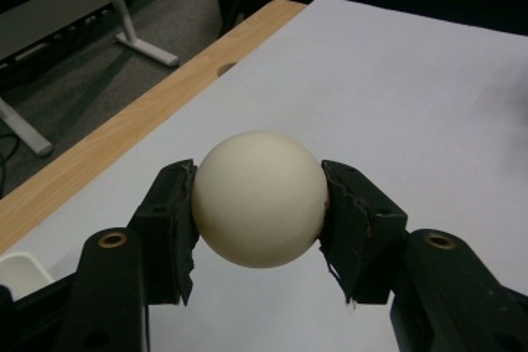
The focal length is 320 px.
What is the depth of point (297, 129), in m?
0.384
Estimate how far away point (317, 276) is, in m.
0.273
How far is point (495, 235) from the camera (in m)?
0.279
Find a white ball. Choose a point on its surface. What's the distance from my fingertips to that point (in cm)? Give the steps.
Where the fingertips would meet: pixel (256, 194), depth ≈ 11.2 cm
White ball: pixel (258, 200), depth ≈ 8.4 cm
Forward = object depth - fingertip depth = 8.4 - 11.2 = -2.8 cm
Right of the fingertips ≈ -0.2 cm
Down from the fingertips ≈ 0.0 cm
Distance = √(forward² + right² + down²) = √((-2.8)² + (-0.2)² + 0.0²) = 2.8 cm
